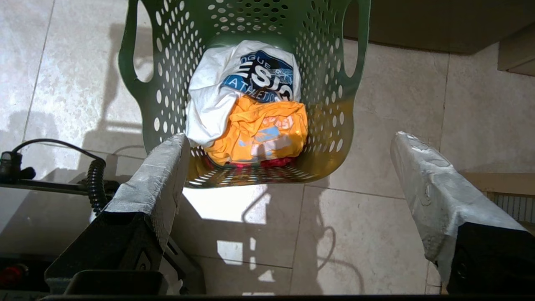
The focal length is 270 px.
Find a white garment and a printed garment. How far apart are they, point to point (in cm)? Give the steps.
White garment: at (210, 103), depth ~ 47.7 cm
Printed garment: at (264, 136), depth ~ 51.2 cm
Difference across the image ~ 11.0 cm
Depth difference = 51.2 - 47.7 = 3.5 cm
Straight-line distance = sqrt(difference across the image**2 + depth difference**2) = sqrt(11.0**2 + 3.5**2) = 11.5 cm
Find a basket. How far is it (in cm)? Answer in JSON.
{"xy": [197, 25], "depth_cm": 55.2}
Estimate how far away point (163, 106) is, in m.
0.400
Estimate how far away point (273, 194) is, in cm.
64.9
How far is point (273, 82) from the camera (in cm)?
49.9
